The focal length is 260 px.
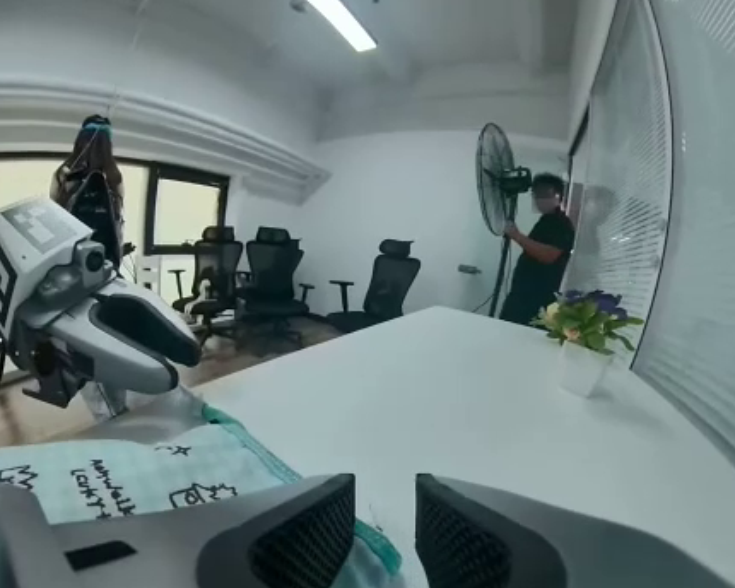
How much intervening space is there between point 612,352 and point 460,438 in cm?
26.7

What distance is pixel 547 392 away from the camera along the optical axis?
289mm

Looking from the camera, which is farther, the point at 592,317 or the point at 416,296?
the point at 416,296

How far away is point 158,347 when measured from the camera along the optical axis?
19.6 cm

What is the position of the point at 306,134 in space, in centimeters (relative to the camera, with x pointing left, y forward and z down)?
(84.0, 341.1, -222.6)

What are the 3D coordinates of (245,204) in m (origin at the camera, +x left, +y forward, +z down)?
(1.459, 3.009, -1.114)

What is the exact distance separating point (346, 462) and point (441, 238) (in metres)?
2.775

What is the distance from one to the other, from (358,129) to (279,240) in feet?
6.069

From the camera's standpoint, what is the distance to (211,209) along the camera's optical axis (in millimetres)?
2922

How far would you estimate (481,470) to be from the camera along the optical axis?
0.147 meters

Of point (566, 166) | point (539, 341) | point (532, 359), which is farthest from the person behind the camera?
point (566, 166)

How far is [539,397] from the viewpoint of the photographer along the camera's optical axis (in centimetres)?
27.2

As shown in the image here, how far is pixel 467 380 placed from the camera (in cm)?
30.8

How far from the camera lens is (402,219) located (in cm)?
292.7

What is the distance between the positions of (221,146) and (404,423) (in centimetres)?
328.7

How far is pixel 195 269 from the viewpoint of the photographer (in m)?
2.444

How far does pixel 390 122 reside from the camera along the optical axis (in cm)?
298.8

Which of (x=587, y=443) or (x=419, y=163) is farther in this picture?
(x=419, y=163)

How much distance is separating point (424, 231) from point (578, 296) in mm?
2610

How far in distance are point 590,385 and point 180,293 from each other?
2.882 m

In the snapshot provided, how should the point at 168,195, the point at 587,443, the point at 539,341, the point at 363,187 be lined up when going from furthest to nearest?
the point at 363,187 > the point at 168,195 > the point at 539,341 > the point at 587,443

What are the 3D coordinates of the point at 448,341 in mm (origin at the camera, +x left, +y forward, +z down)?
(-161, 489, 90)

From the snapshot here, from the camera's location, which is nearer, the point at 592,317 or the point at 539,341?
the point at 592,317
